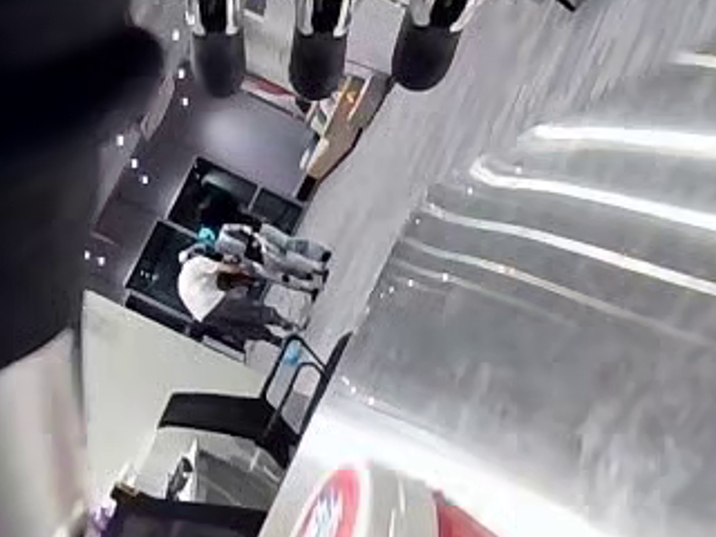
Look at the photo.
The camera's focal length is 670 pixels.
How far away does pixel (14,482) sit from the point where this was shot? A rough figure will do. Approx. 70 mm
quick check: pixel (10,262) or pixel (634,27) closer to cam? Pixel (10,262)
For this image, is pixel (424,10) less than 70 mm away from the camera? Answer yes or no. No
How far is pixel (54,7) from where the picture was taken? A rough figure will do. Approx. 49 mm
